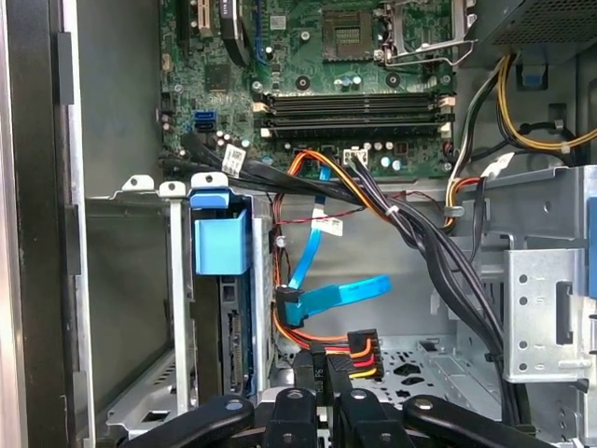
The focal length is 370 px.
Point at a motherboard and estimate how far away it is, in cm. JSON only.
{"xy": [313, 89], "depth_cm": 30.9}
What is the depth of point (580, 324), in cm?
16.5
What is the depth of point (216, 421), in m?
0.096
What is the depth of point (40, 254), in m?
0.159
